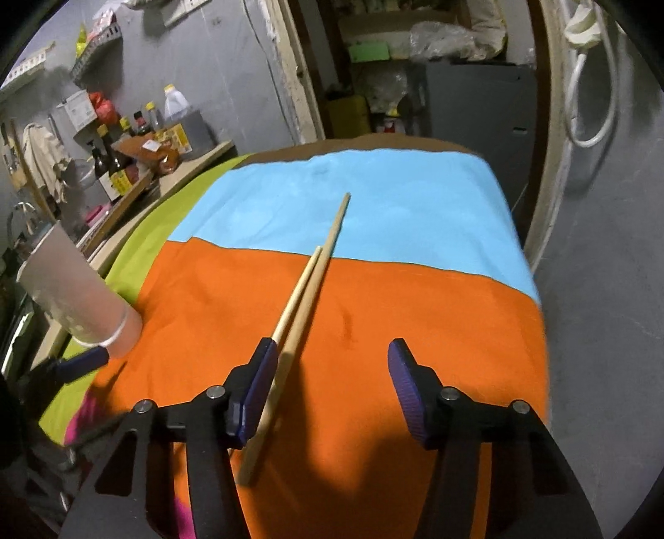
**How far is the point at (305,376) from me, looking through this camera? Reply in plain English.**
13.0 centimetres or so.

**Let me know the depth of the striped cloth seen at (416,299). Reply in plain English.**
I'd estimate 14.4 centimetres.

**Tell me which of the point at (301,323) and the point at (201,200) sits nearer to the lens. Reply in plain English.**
Should be the point at (301,323).

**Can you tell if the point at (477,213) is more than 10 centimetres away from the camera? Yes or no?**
Yes

